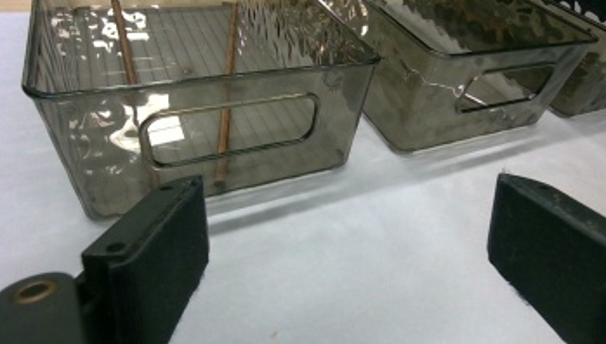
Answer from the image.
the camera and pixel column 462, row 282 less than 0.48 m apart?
yes
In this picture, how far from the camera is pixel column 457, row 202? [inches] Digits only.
9.2
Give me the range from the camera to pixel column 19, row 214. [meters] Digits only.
0.191
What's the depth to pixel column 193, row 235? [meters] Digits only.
0.092
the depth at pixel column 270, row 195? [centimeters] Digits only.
21.9
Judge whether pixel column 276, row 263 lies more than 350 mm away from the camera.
no
